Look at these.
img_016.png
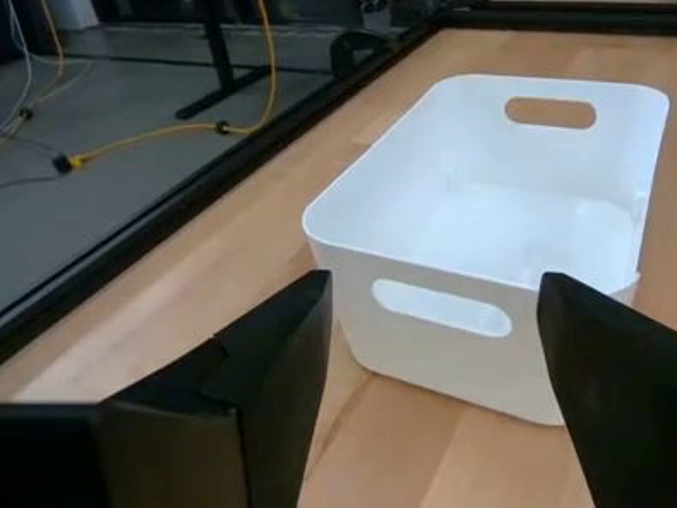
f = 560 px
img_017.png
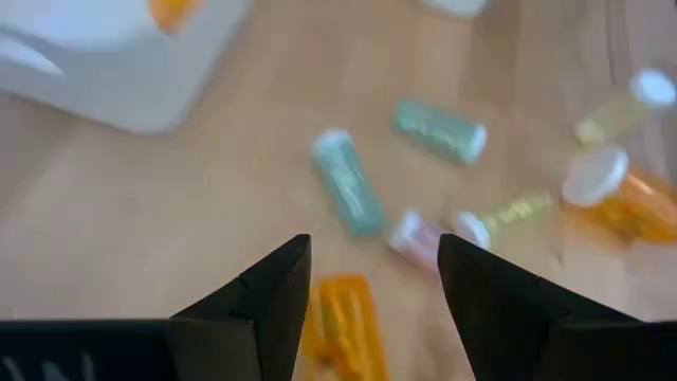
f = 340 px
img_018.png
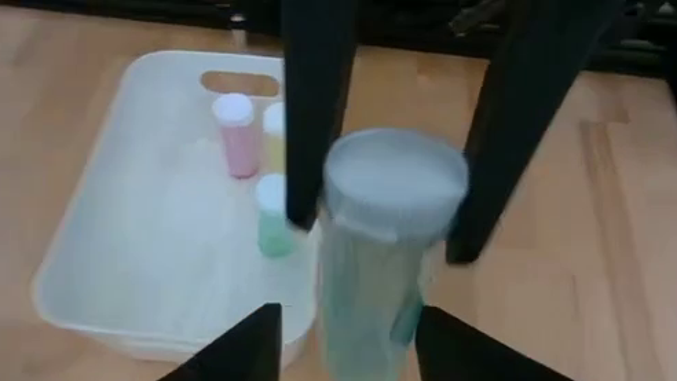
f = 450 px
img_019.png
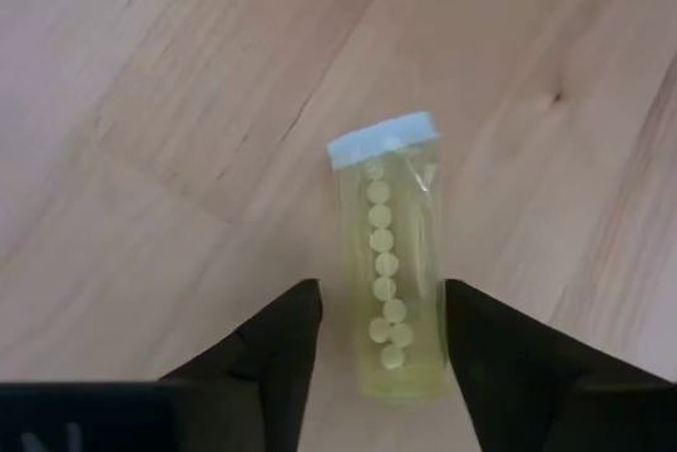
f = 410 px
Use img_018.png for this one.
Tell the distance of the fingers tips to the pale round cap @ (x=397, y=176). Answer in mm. roughly 44 millimeters
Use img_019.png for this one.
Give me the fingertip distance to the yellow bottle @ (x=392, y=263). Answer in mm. Around 11 millimeters to the yellow bottle @ (x=392, y=263).
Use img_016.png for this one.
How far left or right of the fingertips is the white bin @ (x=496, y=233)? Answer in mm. Estimate: 57 millimeters right.
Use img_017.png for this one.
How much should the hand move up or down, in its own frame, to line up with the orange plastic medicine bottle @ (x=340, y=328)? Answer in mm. Just 66 millimeters down.
